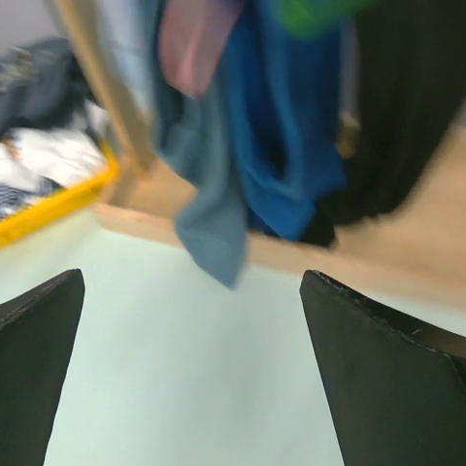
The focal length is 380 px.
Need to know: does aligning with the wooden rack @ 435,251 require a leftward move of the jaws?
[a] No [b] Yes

a

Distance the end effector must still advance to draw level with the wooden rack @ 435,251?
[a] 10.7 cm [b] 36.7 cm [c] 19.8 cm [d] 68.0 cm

c

